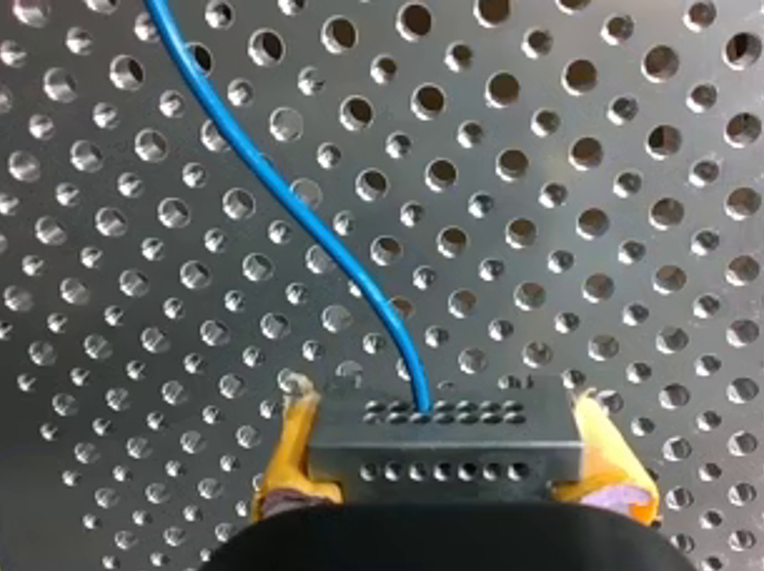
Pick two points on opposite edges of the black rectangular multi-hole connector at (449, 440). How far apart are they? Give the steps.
Physical span ≈ 4.2 cm
Edge pixels: (311, 443), (579, 439)
Apparent span = √((579 − 311)² + (443 − 439)²) = 268 px
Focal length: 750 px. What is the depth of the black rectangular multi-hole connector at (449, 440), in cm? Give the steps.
Distance from the camera = focal length × physical span ÷ apparent span = 750 × 4.2 ÷ 268 = 11.8 cm
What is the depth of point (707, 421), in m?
0.244
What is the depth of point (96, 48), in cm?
20.5
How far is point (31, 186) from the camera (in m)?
0.224
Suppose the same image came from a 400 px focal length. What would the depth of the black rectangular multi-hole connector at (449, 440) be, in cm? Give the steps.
Distance from the camera = focal length × physical span ÷ apparent span = 400 × 4.2 ÷ 268 = 6.3 cm
